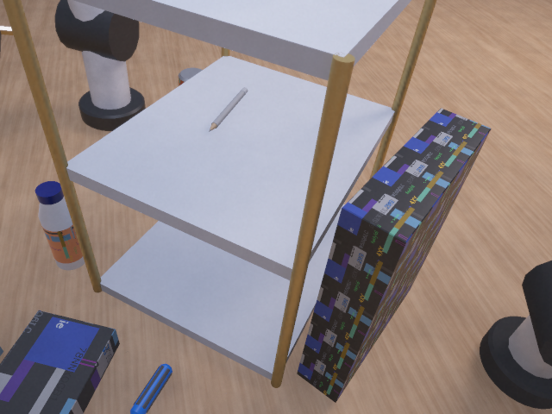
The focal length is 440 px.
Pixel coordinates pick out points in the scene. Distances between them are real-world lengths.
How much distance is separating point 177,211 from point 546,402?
48.1cm

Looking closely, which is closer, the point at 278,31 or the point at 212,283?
the point at 278,31

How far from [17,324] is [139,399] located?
0.197 metres

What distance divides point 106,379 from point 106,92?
0.536 metres

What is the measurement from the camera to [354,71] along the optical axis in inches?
45.58

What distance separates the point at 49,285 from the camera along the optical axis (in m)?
0.602

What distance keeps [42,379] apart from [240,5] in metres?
0.429

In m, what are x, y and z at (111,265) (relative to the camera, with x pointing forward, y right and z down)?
(0.635, -0.235, 0.083)

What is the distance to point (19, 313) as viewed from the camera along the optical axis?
1.860 feet

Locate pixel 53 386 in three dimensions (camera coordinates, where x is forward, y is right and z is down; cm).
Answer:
(47.0, -23.5, 19.0)

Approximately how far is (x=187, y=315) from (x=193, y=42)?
85.6 centimetres

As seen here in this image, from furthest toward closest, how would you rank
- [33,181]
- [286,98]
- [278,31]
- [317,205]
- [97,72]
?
[97,72] > [33,181] > [286,98] > [317,205] > [278,31]

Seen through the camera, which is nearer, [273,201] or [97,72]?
[273,201]

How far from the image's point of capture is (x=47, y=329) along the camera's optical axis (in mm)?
517

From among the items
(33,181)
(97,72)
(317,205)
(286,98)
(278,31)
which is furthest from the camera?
(97,72)

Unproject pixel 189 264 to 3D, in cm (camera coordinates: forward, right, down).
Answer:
(62.9, -12.3, 8.1)

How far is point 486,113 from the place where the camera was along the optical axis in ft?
3.481

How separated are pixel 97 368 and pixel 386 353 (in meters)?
0.352

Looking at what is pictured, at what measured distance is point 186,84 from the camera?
60.4 cm

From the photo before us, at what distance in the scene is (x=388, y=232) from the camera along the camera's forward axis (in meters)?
0.335

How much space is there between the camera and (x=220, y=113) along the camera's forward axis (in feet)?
1.793

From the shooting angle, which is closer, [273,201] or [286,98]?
[273,201]

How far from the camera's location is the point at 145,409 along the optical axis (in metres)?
0.484
